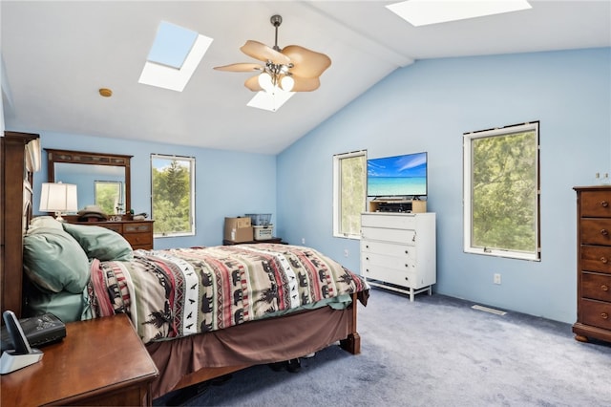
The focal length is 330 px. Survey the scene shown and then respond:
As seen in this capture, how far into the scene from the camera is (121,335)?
129 cm

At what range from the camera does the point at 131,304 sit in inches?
64.4

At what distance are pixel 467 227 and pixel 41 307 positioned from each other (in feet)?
12.5

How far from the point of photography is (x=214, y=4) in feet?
9.49

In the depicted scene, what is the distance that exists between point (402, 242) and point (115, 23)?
11.9 ft

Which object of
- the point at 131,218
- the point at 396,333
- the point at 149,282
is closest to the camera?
the point at 149,282

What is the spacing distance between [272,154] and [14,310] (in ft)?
17.6

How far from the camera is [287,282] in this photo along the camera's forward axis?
2.16m

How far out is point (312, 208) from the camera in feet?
18.7

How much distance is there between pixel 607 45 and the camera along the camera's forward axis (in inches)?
108

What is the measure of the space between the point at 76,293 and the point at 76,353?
505mm

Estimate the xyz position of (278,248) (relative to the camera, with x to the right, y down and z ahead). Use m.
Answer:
(-0.22, 0.37, 2.63)

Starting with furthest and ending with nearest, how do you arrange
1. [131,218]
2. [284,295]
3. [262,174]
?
[262,174] > [131,218] > [284,295]

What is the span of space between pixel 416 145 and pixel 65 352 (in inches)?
158

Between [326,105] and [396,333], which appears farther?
[326,105]

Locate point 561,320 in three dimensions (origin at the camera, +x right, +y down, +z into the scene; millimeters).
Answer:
(2392, 1091, 3039)

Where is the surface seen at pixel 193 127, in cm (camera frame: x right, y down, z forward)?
(-170, -115, 493)

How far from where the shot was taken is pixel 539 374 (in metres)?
2.14

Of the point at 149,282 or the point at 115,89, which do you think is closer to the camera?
the point at 149,282

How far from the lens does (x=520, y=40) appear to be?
116 inches

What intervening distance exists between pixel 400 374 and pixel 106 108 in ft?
14.4

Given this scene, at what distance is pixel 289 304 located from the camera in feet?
6.98

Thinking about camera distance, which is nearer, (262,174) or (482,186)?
(482,186)
